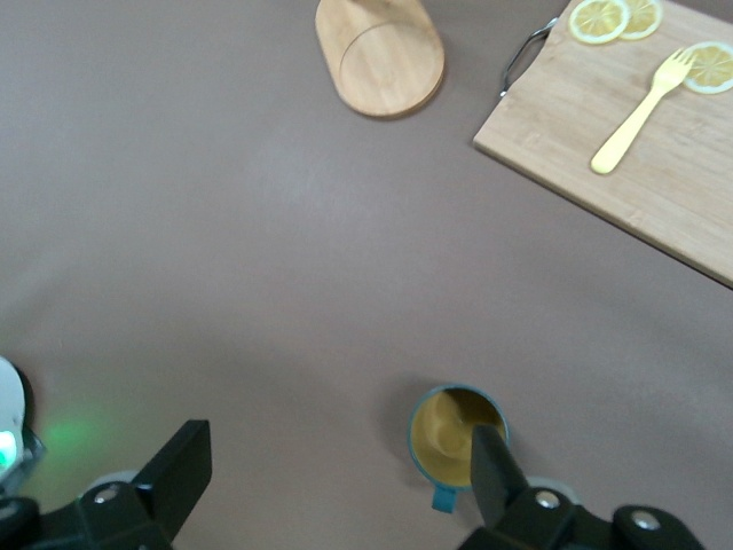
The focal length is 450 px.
**From this vantage point, how far off is the cup? (Unit: inches)**
16.6

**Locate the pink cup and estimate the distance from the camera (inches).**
No pink cup visible.

